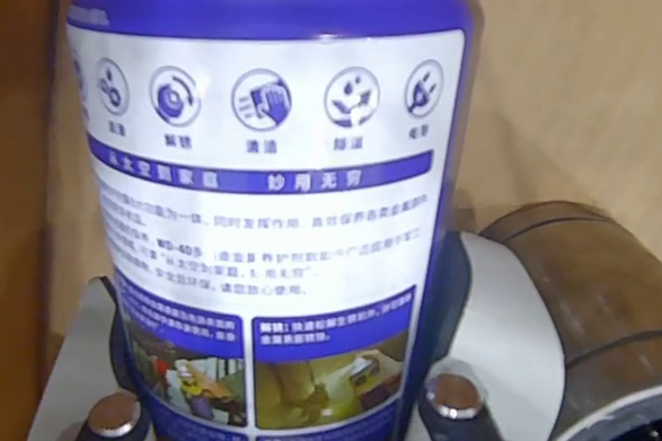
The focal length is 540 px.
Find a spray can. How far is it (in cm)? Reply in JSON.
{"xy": [275, 17], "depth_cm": 5.6}
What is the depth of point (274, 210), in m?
0.069
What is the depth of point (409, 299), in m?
0.084
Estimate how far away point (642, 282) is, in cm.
10.3
